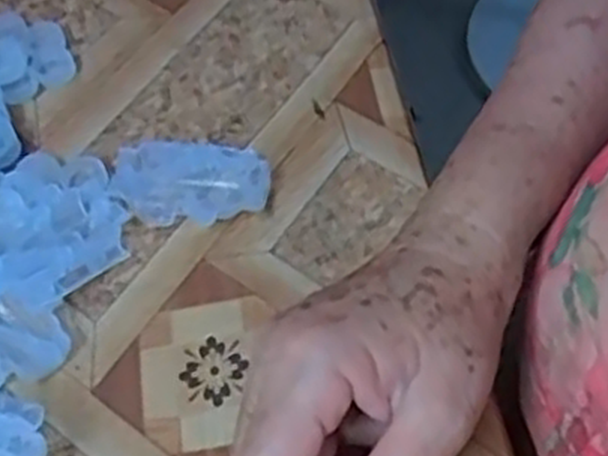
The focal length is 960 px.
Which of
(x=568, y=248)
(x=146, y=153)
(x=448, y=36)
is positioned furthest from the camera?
(x=448, y=36)

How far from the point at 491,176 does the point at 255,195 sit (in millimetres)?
114

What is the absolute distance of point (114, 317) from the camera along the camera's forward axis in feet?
1.31

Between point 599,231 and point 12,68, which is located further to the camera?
point 12,68

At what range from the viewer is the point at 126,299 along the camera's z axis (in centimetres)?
40.8

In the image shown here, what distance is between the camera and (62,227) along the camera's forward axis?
0.42 meters

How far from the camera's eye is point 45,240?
41.3 cm

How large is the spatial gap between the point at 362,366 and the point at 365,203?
0.13m

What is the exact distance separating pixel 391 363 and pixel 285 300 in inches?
3.97

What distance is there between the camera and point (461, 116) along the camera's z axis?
4.749 ft

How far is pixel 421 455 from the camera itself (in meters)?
0.30

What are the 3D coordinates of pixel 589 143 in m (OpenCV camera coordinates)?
(0.113, -0.034, 0.376)

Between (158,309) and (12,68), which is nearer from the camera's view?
(158,309)

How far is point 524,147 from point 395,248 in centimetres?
6.6

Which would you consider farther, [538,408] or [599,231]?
[538,408]

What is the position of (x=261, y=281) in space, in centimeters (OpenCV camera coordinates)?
(-1.8, 2.2, 40.4)

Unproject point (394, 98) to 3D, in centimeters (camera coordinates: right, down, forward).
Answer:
(4.2, -6.1, 44.9)

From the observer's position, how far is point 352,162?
43.4cm

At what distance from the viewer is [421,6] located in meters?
1.52

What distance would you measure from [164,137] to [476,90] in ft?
3.53

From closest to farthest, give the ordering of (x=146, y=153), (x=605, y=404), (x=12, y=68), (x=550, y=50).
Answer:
(x=605, y=404), (x=550, y=50), (x=146, y=153), (x=12, y=68)

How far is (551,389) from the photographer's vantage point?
354 mm

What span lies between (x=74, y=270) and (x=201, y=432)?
0.299 feet
